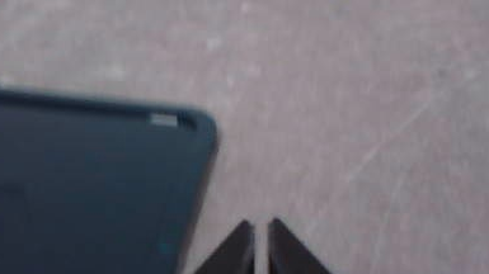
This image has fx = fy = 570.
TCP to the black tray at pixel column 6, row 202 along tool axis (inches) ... 6.2
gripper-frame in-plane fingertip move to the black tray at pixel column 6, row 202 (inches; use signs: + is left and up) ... (5.2, -3.4)
